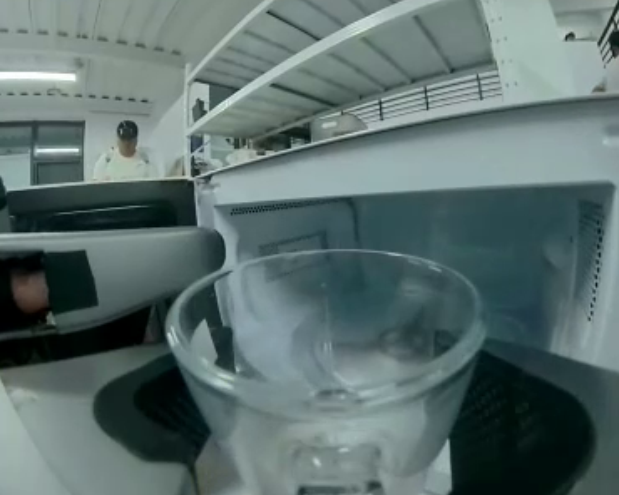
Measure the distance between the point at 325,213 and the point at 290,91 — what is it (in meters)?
1.023

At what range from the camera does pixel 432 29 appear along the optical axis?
1.952 ft

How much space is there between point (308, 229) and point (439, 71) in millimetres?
1105

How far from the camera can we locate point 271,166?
0.164 metres

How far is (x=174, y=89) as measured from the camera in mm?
3163

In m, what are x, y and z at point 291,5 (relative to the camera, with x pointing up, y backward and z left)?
(1.151, -0.897, 0.118)

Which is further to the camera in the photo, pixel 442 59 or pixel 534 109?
pixel 442 59

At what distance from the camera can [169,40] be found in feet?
7.192

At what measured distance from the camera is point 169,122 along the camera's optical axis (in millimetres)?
4178

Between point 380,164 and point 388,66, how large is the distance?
1094 mm

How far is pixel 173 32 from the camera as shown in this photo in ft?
6.735

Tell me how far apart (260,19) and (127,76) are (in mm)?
3289

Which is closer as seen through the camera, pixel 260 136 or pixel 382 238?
pixel 382 238

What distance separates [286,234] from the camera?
34.4 cm

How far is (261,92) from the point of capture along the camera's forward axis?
1.086m

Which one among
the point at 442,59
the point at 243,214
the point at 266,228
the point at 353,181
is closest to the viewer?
the point at 353,181

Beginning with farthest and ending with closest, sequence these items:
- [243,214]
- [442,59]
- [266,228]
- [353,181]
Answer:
[442,59] > [266,228] > [243,214] > [353,181]

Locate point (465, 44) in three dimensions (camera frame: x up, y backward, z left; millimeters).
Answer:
(752, -652, -577)

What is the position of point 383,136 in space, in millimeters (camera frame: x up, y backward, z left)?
(51, -105, -34)

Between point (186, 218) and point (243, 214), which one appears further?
point (243, 214)

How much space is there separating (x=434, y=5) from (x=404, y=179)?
76.5 cm

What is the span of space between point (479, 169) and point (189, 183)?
0.239 meters

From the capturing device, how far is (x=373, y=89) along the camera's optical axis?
3.713 ft
